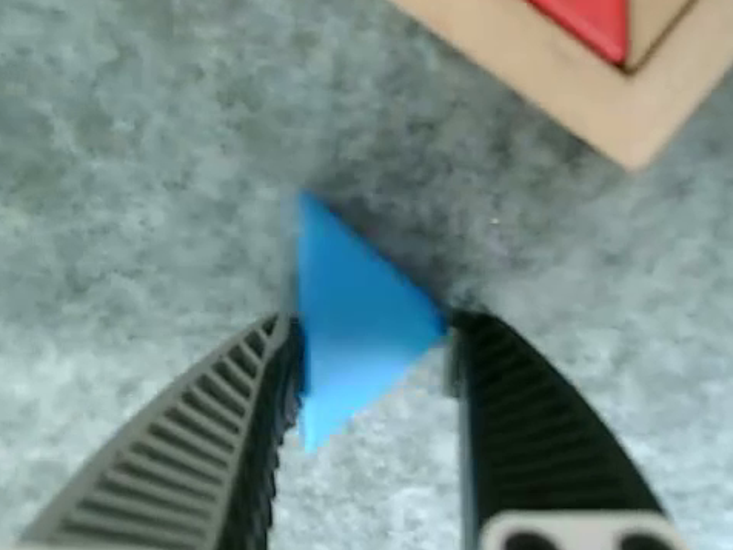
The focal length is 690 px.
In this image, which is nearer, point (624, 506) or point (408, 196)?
point (624, 506)

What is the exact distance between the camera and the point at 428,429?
0.131 m

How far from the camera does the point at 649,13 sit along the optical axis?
0.095 meters

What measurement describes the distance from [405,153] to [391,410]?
0.049 m

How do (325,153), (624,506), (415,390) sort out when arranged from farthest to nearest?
(415,390)
(325,153)
(624,506)

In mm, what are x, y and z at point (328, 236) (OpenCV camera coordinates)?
(-6, -6, 112)

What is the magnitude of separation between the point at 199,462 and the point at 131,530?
12 mm

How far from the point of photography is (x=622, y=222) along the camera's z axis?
0.112m

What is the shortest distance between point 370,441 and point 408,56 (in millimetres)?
71

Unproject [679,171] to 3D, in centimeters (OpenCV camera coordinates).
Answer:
(4.9, -1.6, 10.9)

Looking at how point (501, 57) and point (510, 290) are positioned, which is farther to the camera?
point (510, 290)

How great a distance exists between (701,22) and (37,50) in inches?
3.65

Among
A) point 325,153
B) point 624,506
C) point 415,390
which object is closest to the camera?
point 624,506

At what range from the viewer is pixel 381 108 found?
0.102 meters

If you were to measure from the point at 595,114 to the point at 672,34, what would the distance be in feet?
0.048

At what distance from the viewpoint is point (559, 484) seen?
8.7 centimetres

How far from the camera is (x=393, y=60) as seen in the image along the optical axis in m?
0.099

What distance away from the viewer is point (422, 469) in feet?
0.442

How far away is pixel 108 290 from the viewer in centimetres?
11.7

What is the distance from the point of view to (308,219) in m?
0.110

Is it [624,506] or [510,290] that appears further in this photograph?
[510,290]

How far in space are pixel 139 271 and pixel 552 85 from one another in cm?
7.2

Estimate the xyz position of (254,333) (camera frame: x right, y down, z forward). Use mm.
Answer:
(-18, 10, 114)
